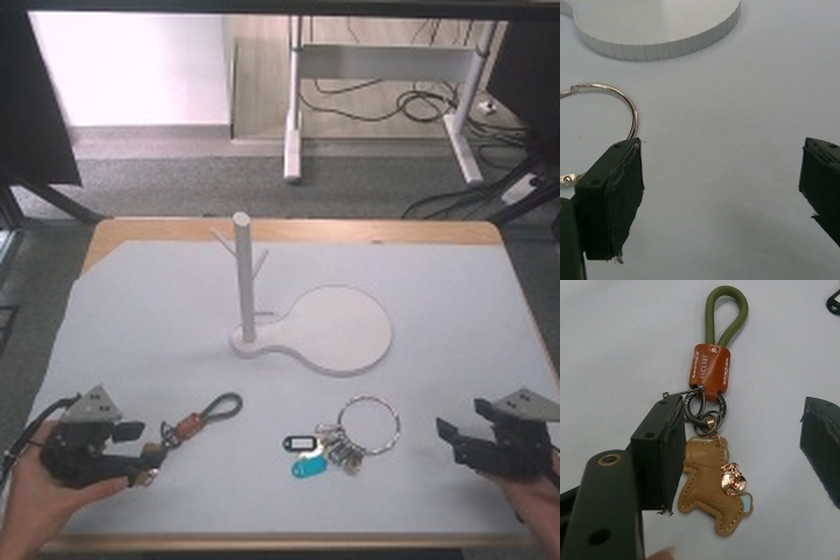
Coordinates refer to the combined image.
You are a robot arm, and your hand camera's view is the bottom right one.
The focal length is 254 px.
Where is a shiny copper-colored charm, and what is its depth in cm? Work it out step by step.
Location: (732, 482)
Edge pixels: (733, 463), (733, 495)
Apparent span = 495 − 463 = 32 px
True span ≈ 1.8 cm
Depth = focal length × true span ÷ apparent span = 254 × 1.8 ÷ 32 = 14.3 cm
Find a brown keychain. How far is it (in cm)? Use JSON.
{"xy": [714, 473], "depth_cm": 14.9}
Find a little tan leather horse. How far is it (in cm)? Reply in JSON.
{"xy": [716, 492], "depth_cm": 14.5}
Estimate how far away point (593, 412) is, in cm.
15.5
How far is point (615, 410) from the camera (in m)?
0.158
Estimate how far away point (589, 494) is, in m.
0.061
